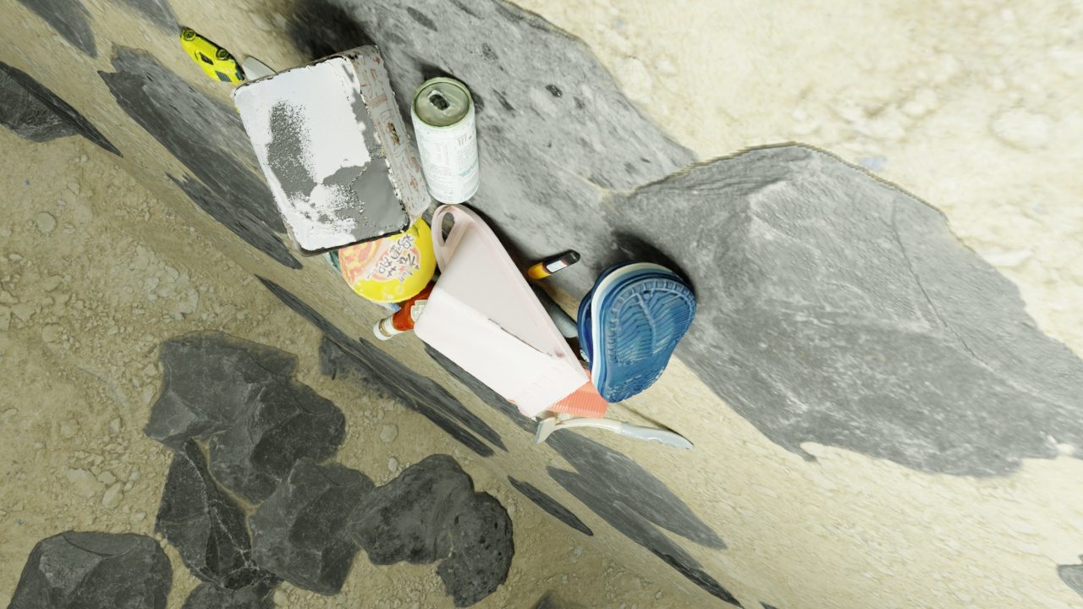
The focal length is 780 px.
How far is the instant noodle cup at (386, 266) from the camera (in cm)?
113.4
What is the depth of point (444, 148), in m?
0.73
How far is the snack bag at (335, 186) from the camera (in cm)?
101.5
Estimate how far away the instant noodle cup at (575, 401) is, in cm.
112.8
